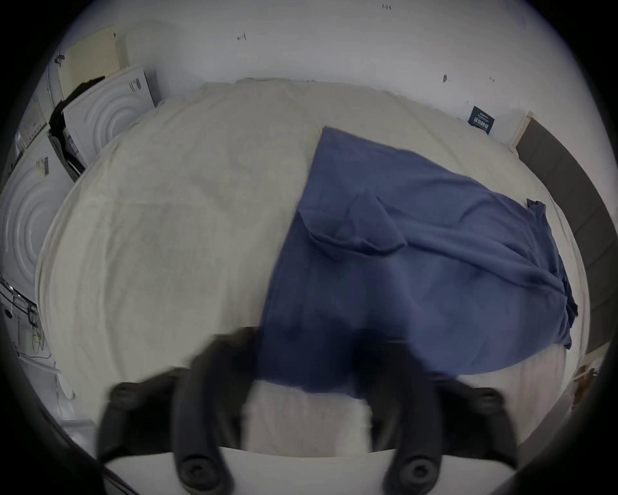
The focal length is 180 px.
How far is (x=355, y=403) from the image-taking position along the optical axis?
0.312 ft

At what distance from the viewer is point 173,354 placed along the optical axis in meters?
0.095

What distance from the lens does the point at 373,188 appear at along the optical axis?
0.650 feet

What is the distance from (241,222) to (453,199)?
269mm

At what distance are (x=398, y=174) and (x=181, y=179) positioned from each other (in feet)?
0.928

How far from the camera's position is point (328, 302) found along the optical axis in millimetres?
137

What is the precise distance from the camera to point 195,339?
104 millimetres

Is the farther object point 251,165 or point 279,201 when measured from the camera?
point 251,165

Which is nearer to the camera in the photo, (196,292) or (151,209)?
(196,292)

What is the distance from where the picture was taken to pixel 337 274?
5.88 inches

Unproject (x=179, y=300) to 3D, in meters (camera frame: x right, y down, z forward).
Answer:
(-0.100, 0.041, 0.116)

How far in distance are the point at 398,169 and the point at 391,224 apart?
113mm

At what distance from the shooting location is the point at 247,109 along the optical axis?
0.297m

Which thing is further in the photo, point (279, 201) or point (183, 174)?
point (183, 174)

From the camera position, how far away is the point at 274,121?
25.5 cm

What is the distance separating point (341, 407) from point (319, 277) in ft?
0.334

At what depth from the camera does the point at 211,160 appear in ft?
0.655

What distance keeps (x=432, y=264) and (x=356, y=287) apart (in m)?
0.088

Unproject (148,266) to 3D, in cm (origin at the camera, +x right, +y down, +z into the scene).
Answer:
(-15.0, 1.6, 12.7)

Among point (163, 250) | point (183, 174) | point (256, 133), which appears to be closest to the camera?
point (163, 250)

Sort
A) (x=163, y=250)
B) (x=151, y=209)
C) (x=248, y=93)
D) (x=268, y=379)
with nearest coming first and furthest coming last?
(x=268, y=379), (x=163, y=250), (x=151, y=209), (x=248, y=93)

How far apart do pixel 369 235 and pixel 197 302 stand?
0.153m

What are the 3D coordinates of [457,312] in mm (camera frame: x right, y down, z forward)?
(151, 65, 140)
